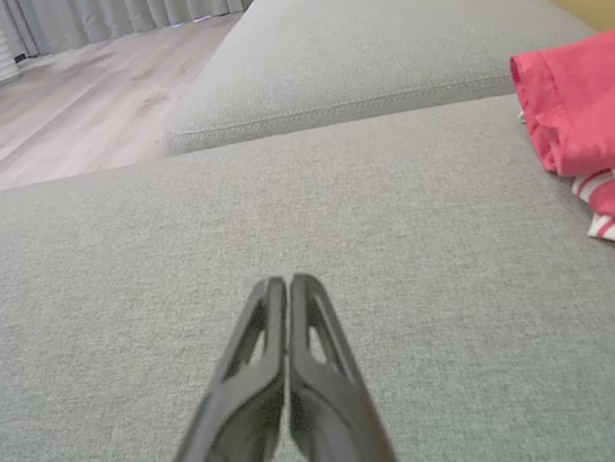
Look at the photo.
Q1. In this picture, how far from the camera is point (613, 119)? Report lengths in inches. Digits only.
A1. 11.0

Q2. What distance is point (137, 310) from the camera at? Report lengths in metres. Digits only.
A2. 0.269

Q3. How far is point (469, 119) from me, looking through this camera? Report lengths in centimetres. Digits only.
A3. 40.6

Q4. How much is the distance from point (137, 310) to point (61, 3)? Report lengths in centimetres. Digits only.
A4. 401.0

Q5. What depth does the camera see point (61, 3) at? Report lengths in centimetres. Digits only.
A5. 363.2

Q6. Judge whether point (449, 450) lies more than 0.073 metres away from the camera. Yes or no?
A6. yes

